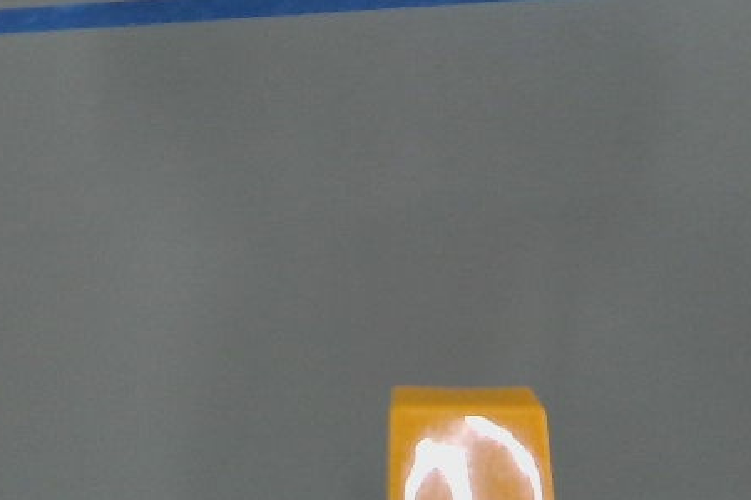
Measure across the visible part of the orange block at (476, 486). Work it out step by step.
Physical span ≈ 3.1 cm
Edges: (388, 486), (551, 486)
Apparent span = 551 − 388 = 163 px
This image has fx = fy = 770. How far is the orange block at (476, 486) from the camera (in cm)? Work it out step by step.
Distance from the camera = focal length × physical span ÷ apparent span = 770 × 3.1 ÷ 163 = 14.6 cm
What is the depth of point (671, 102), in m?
0.28
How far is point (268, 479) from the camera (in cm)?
29.8
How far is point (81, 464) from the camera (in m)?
0.30
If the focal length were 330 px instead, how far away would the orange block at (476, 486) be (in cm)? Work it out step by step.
Distance from the camera = focal length × physical span ÷ apparent span = 330 × 3.1 ÷ 163 = 6.3 cm
